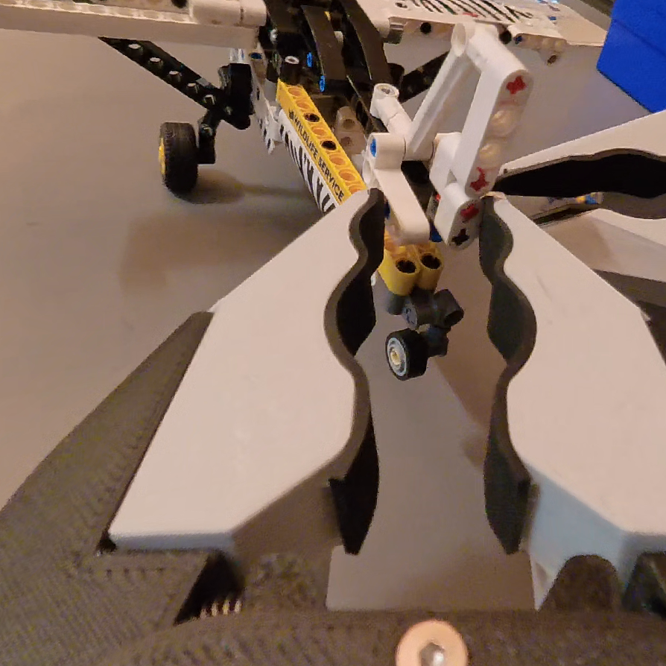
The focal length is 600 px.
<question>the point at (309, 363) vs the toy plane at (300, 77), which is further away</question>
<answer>the toy plane at (300, 77)</answer>
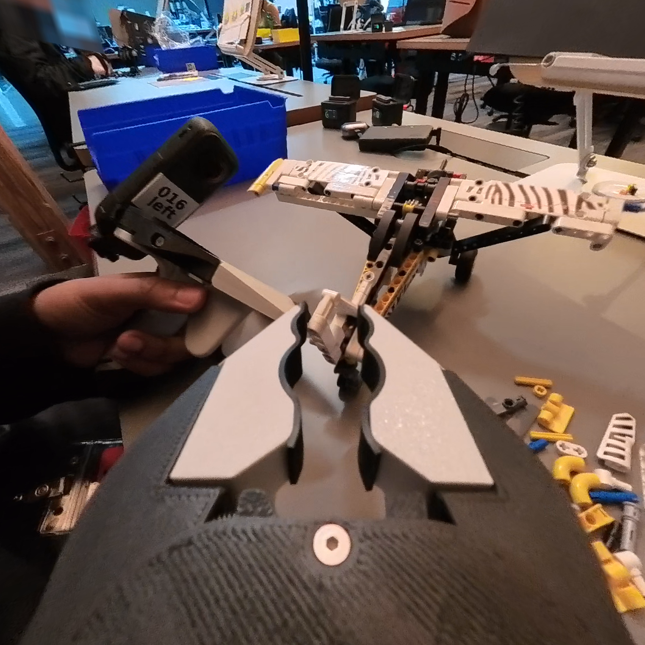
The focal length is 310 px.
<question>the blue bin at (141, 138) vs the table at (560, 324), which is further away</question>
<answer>the blue bin</answer>
